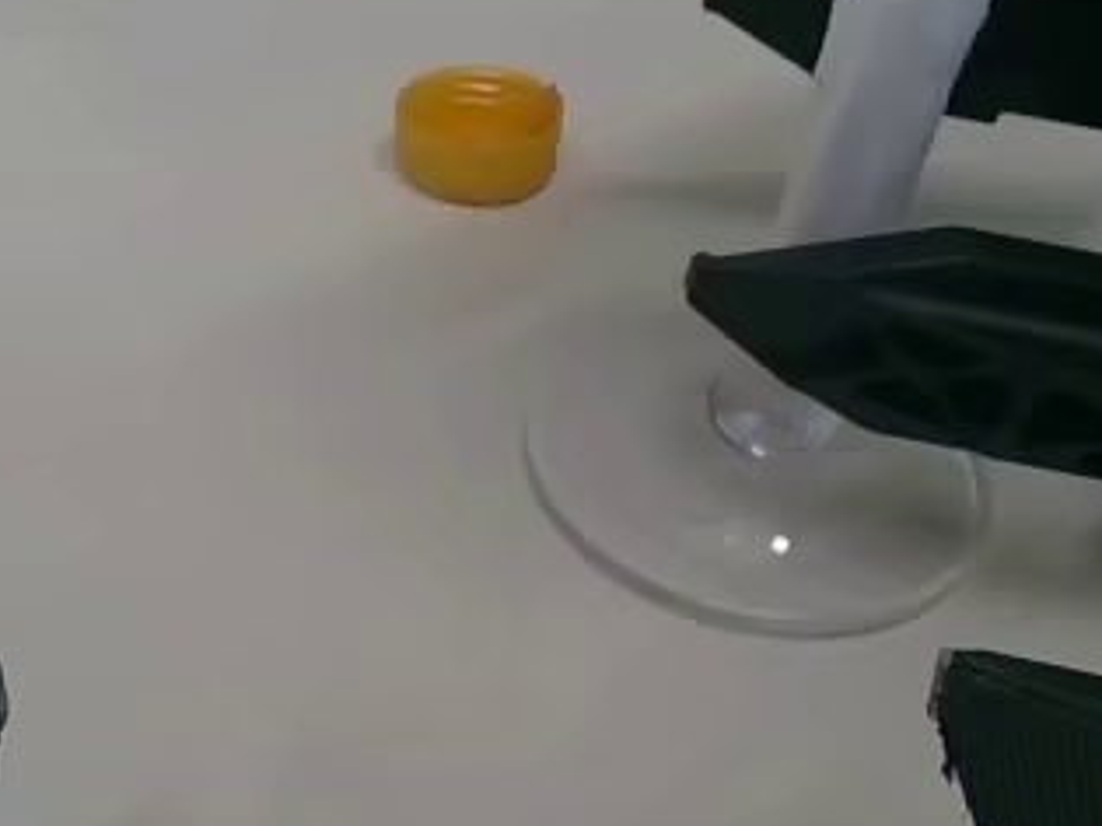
Q: How wide is the yellow cap seen at (477, 131), for grasping purposes? Give it in inches. Answer in a sentence.
A: I'd say 1.2 inches.
Q: Please report the distance between the lens and the yellow cap seen at (477, 131). Give it in inches. Tell me briefly.
A: Somewhere near 9.8 inches.
